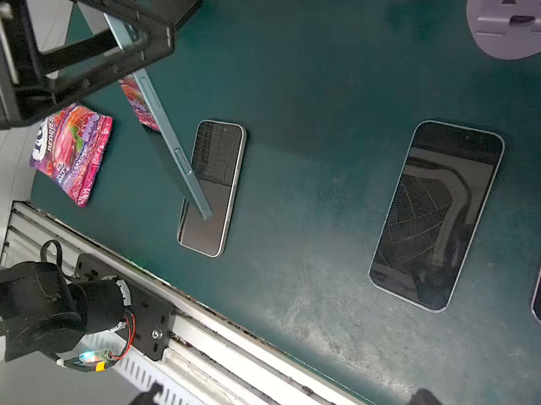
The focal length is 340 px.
depth reading for the spot at pixel (x=10, y=110) (mm):
141
the spot at pixel (x=160, y=372) range from camera (mm):
427
measured depth of the spot at pixel (x=457, y=346) (mm):
274
lens-to-spot at pixel (x=123, y=306) distance (mm):
441
